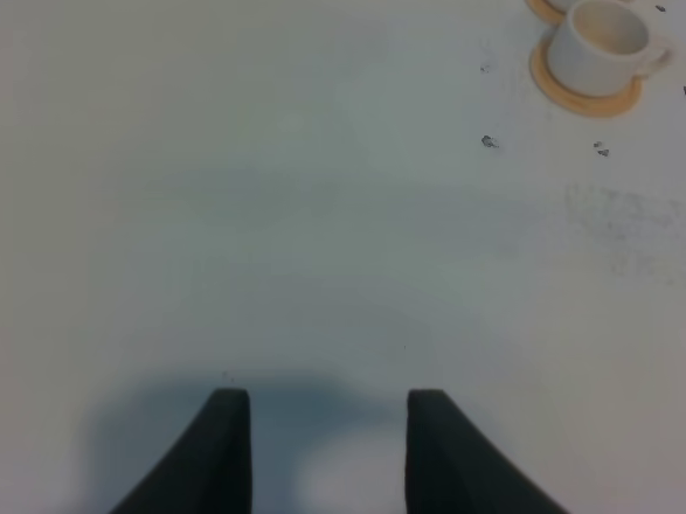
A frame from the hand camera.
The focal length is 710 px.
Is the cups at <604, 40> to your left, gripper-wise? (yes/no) no
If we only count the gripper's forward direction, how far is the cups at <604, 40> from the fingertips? 0.367 metres
